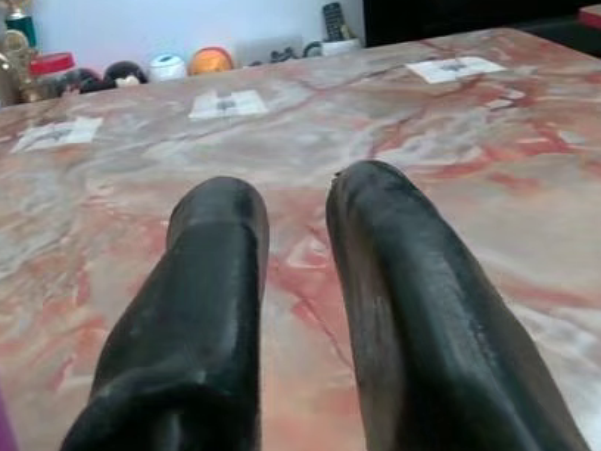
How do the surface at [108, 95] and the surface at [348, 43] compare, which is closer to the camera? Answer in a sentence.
The surface at [108, 95] is nearer the lens.
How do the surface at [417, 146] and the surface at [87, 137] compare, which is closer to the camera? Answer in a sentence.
The surface at [417, 146] is nearer the lens.
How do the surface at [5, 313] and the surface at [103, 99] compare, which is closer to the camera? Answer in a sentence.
The surface at [5, 313] is nearer the lens.
